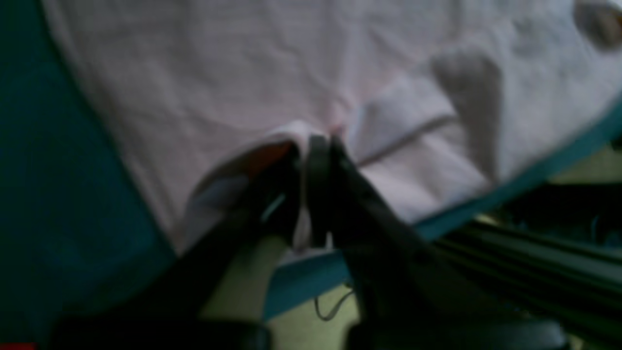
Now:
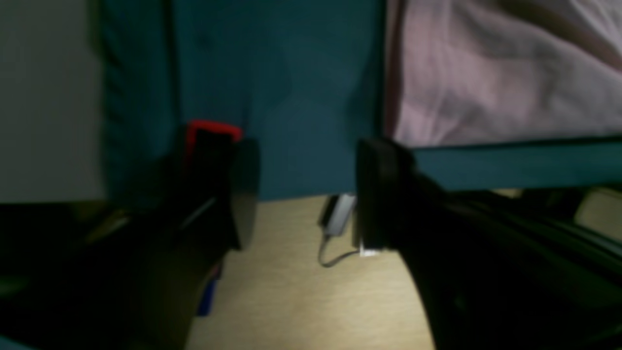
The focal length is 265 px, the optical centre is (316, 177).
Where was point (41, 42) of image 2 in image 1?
out of view
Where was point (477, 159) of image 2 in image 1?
[324, 257]
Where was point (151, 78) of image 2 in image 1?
out of view
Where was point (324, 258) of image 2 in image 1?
[322, 312]
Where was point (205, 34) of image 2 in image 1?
out of view
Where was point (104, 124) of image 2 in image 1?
out of view
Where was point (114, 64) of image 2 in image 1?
out of view
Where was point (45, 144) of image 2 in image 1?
out of view
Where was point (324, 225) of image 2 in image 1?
hidden
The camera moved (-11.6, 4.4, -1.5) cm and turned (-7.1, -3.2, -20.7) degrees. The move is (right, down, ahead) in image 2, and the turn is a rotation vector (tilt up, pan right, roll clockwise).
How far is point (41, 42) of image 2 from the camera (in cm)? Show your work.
In image 1: out of view, so can't triangulate
Estimated depth ~ 14.0 cm
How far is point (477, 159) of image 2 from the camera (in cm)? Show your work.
In image 1: (324, 257)
Lens distortion: small
With the camera's turn undone = (324, 257) rotated by (7.1, 3.2, 20.7) degrees = (316, 223)
Shift in x = 316 - 477 = -161 px
Pixels from centre = 316 - 316 = 0 px
Depth = (focal length * move right - pixels from centre * move ahead) / shift = (265 * (-11.6) - 0 * (-1.5)) / (-161) = (-3074 - 0) / (-161) = -3074 / (-161) = 19.1 cm
